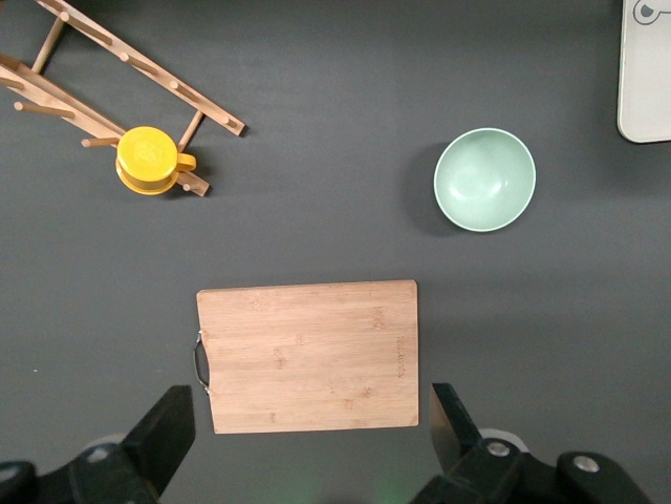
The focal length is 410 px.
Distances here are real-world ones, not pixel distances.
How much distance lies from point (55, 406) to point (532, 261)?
0.794 metres

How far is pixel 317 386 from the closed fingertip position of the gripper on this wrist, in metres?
0.494

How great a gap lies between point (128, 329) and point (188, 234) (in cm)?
18.3

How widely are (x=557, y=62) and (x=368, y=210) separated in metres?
0.329

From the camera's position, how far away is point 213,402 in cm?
64.4

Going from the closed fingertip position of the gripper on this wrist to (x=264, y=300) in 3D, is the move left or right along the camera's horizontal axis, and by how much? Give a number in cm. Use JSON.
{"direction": "left", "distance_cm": 10.1}

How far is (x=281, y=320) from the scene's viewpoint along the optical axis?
24.23 inches

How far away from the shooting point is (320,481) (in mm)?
683

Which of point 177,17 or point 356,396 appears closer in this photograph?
point 177,17

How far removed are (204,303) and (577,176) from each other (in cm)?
57.9

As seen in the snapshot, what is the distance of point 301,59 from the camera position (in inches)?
21.92

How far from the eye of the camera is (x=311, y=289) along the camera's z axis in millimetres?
607

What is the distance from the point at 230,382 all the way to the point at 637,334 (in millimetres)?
644

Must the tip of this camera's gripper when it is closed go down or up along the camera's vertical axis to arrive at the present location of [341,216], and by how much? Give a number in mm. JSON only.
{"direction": "up", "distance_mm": 120}

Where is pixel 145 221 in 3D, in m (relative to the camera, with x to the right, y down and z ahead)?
(-0.287, -0.052, 0.601)

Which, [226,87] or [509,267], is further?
[509,267]

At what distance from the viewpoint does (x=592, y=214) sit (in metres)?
0.595

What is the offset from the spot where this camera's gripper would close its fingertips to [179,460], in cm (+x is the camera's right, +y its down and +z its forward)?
(-4.4, 0.8, -2.6)

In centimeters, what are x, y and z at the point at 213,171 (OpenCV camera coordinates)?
(-18.1, -12.2, 58.7)

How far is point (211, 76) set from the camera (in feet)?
1.843

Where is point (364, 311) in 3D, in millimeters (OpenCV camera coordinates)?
(39, 82, 611)

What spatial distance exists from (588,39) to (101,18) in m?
0.665

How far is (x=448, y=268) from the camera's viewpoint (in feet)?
2.008

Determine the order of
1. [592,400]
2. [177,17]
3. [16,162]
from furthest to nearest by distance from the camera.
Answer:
[592,400]
[16,162]
[177,17]

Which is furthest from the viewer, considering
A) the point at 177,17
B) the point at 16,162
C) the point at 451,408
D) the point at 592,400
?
the point at 592,400

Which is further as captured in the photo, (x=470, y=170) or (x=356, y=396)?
(x=356, y=396)

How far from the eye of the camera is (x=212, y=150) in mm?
581
